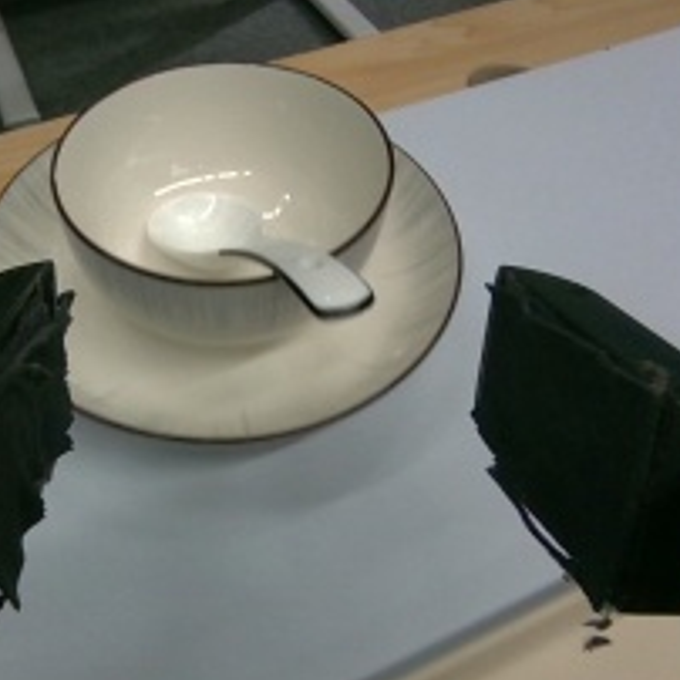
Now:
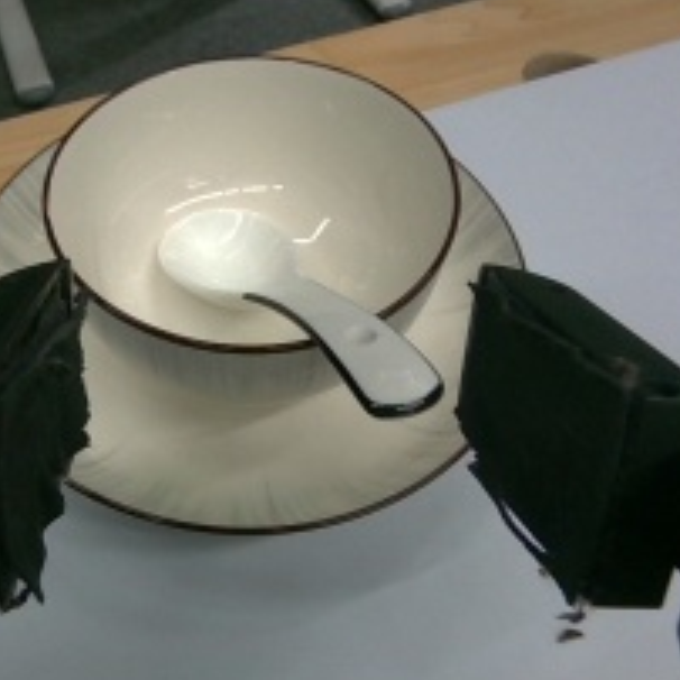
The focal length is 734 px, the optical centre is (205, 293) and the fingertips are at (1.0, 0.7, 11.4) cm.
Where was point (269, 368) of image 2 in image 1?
[240, 300]
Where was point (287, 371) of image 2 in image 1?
[256, 304]
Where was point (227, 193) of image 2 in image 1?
[204, 179]
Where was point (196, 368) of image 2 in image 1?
[182, 304]
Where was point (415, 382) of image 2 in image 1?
[352, 291]
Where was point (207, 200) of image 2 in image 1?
[187, 185]
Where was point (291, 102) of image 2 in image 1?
[255, 98]
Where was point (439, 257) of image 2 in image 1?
[374, 209]
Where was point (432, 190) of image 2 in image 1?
[372, 162]
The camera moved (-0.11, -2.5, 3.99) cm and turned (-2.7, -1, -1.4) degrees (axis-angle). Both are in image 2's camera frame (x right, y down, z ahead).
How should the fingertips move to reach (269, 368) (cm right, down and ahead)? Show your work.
In image 1: (240, 300)
Lens distortion: small
With the camera's turn undone = (240, 300) rotated by (2.7, 1, 1.4) degrees = (253, 266)
Shift in y = 266 - 368 = -102 px
Pixels from centre = 266 - 293 = -27 px
Depth = (focal length * move down - pixels from centre * move ahead) / shift = (734 * (-2.5) - (-27) * 3.99) / (-102) = (-1835 - (-107.73)) / (-102) = -1727.27 / (-102) = 16.9 cm
Right of the camera = (x - centre x) * depth / focal length = (269 - 205) * 16.9 / 734 = 1.5 cm
Down from the camera = (y - centre y) * depth / focal length = (368 - 293) * 16.9 / 734 = 1.7 cm
From the fingertips = (right, down, depth) - fingertips = (1.5, 1.7, 16.9) - (1.0, 0.7, 11.4) = (0.5, 1.0, 5.5) cm
Would the fingertips close on that exact spot? no
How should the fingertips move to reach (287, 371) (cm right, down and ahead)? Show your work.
In image 1: (256, 304)
Lens distortion: small
With the camera's turn undone = (256, 304) rotated by (2.7, 1, 1.4) degrees = (269, 271)
Shift in y = 271 - 371 = -100 px
Pixels from centre = 271 - 293 = -22 px
Depth = (focal length * move down - pixels from centre * move ahead) / shift = (734 * (-2.5) - (-22) * 3.99) / (-100) = (-1835 - (-87.78)) / (-100) = -1747.22 / (-100) = 17.5 cm
Right of the camera = (x - centre x) * depth / focal length = (287 - 205) * 17.5 / 734 = 2.0 cm
Down from the camera = (y - centre y) * depth / focal length = (371 - 293) * 17.5 / 734 = 1.9 cm
From the fingertips = (right, down, depth) - fingertips = (2.0, 1.9, 17.5) - (1.0, 0.7, 11.4) = (1.0, 1.2, 6.1) cm
Would the fingertips close on that exact spot? no
